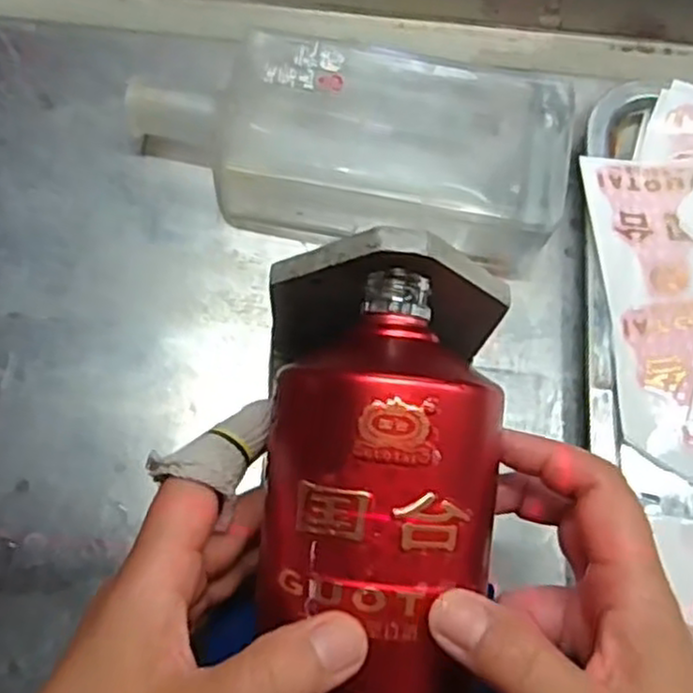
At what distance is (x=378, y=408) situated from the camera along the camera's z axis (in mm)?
229

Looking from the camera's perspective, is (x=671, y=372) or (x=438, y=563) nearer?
(x=438, y=563)

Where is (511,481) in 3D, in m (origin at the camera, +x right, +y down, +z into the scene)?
(0.065, 0.053, 0.291)

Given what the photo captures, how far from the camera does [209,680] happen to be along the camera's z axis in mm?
204

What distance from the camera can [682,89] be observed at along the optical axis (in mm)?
423

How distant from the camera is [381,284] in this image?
0.27 m

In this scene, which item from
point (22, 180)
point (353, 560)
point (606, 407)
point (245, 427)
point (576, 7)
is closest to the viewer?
point (353, 560)

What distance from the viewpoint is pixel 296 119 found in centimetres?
37.2

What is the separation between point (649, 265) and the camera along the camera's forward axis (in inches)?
15.74

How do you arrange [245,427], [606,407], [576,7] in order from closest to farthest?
[245,427]
[606,407]
[576,7]

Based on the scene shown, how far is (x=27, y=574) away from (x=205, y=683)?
174 millimetres

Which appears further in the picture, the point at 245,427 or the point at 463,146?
the point at 463,146

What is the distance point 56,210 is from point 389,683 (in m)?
0.30

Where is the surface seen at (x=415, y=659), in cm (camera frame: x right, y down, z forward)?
(2.3, 10.4, 24.1)

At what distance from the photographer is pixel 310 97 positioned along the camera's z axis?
0.38 m

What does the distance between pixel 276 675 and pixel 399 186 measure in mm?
245

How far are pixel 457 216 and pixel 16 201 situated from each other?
0.782 feet

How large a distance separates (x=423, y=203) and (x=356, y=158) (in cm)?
4.0

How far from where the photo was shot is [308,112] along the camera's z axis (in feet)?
1.23

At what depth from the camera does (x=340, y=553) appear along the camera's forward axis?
0.23 m

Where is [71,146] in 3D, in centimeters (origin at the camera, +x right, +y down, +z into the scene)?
(-15.4, -11.2, 41.3)

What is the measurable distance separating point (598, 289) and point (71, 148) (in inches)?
11.66

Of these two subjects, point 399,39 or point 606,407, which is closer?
point 606,407
